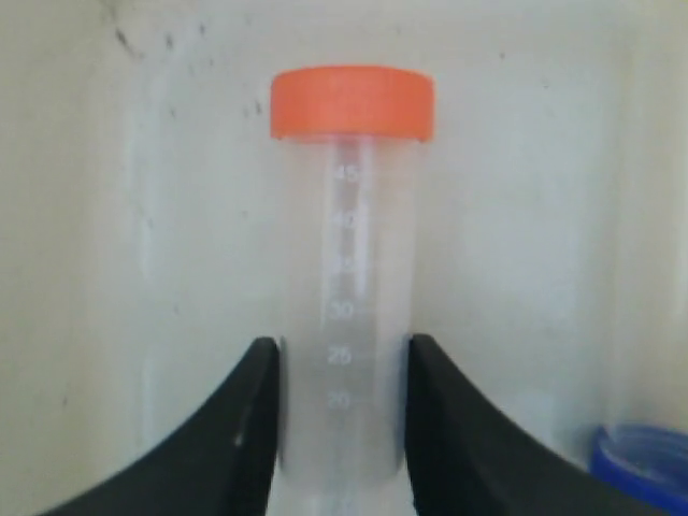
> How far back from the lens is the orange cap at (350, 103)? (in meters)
About 0.084 m
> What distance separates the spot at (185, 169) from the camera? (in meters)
About 0.128 m
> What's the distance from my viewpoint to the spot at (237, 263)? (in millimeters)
About 130 mm
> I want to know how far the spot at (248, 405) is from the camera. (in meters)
About 0.086 m
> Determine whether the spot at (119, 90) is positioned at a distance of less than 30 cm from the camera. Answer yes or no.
Yes
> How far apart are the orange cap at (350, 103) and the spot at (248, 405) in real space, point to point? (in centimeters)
About 5.1 cm
